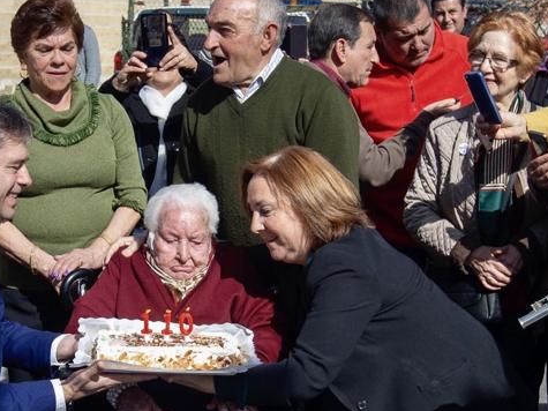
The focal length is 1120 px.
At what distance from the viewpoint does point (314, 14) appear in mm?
5028

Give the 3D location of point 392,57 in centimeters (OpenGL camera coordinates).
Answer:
(51, 65, -496)

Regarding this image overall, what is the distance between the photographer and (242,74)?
13.1 ft

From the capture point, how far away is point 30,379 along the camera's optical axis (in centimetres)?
394

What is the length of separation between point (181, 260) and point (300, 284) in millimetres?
401

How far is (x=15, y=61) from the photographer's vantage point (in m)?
18.9

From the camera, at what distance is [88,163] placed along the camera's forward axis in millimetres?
4134

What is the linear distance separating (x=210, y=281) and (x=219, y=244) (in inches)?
7.9

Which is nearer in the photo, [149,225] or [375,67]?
[149,225]

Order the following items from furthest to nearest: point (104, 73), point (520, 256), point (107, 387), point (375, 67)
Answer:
point (104, 73), point (375, 67), point (520, 256), point (107, 387)

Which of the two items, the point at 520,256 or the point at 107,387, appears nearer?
the point at 107,387

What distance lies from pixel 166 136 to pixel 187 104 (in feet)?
1.35

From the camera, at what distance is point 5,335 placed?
349cm

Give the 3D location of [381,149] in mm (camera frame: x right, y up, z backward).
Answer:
(411, 215, -4374)

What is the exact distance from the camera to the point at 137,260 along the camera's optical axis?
368 centimetres

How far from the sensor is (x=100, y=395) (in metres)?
3.51

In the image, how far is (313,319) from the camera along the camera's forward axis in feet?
10.7

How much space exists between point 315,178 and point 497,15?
1543mm

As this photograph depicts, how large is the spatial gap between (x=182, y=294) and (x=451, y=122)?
3.96 ft

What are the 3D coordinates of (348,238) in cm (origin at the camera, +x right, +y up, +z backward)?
(22, -10, -337)

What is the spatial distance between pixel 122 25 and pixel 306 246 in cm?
1623

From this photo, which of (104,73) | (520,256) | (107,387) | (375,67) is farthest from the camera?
(104,73)
